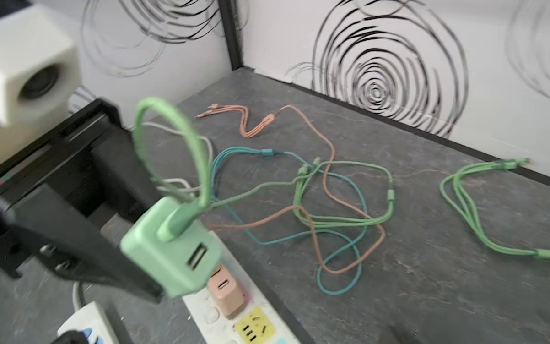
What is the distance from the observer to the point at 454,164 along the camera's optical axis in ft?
1.676

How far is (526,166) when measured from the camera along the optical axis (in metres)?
0.514

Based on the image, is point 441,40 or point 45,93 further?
point 441,40

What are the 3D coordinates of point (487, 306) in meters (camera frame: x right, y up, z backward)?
(0.220, -0.132, -0.362)

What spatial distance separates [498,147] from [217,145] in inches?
18.62

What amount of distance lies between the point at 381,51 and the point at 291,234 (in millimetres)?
372

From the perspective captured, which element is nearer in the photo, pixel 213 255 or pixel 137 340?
pixel 213 255

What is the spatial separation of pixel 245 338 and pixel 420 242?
249 millimetres

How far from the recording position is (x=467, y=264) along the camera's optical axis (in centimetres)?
39.6

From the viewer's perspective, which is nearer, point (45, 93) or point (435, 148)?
point (45, 93)

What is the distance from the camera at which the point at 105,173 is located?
171 mm

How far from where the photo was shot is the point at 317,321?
1.191 ft

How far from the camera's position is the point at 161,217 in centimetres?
13.3

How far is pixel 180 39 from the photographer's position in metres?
0.771

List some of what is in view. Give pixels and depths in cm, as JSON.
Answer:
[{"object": "plug", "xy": [170, 255], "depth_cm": 13.0}, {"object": "seated pink adapter", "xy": [226, 292], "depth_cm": 31.4}]

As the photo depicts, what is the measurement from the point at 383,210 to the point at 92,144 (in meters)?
0.401

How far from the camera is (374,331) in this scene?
35.1 cm

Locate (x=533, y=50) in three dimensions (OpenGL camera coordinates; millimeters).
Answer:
(330, 149, -449)
